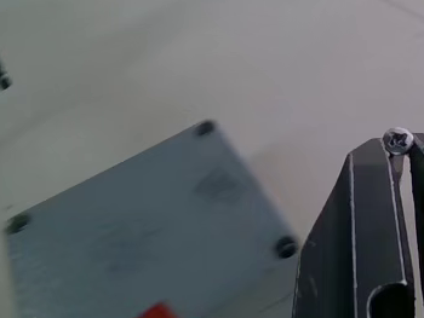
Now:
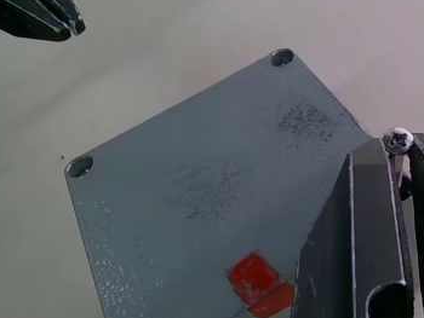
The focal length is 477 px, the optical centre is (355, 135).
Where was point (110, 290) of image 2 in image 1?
out of view
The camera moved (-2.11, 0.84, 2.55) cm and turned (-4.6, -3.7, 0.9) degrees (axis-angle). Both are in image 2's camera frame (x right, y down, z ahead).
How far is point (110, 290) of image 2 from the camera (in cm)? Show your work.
In image 1: out of view, so can't triangulate
Depth ≈ 11.2 cm
